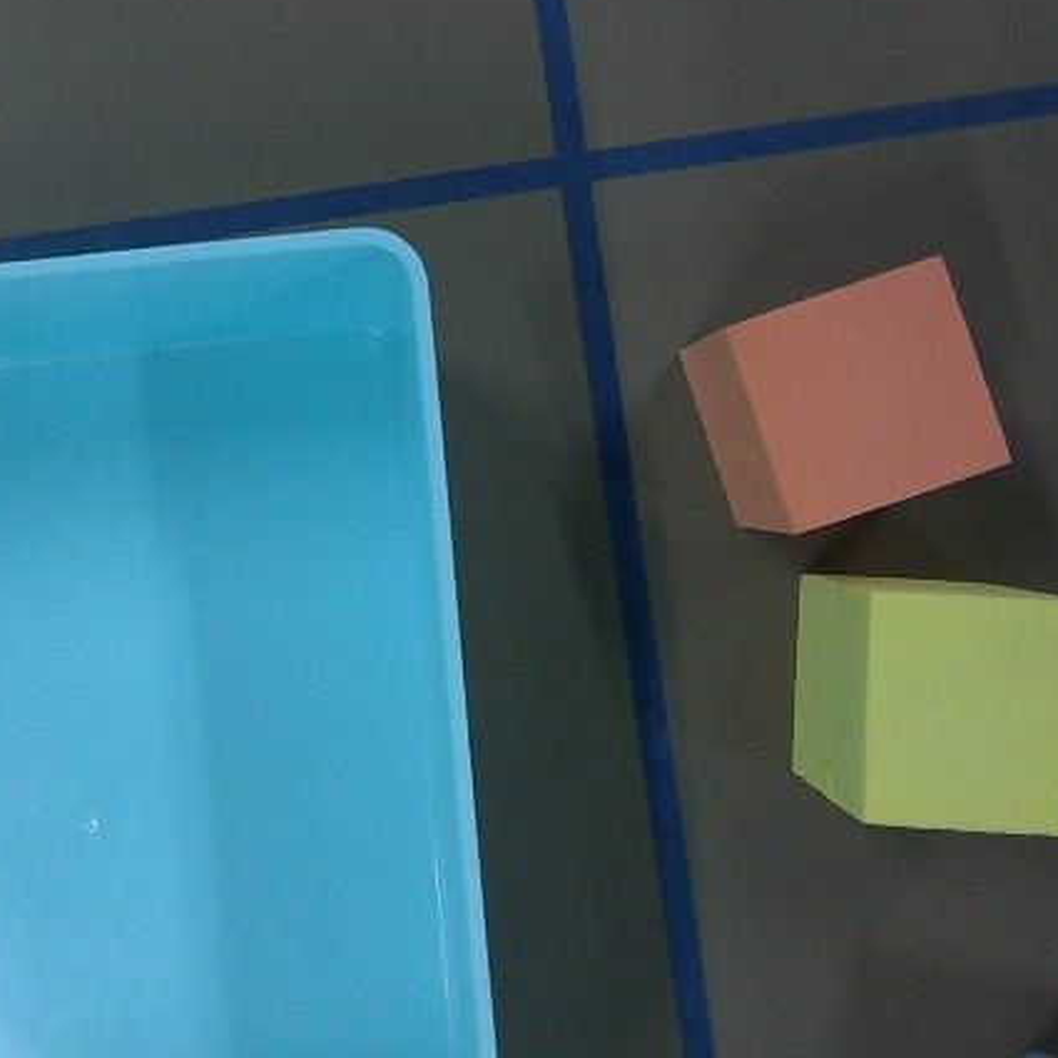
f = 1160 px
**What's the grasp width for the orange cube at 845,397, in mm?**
Something like 78 mm.

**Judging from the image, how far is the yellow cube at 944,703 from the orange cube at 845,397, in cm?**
Around 8.8 cm.

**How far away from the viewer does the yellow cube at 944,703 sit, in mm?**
I'd estimate 315 mm.

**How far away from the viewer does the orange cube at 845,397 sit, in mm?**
Estimated at 317 mm.

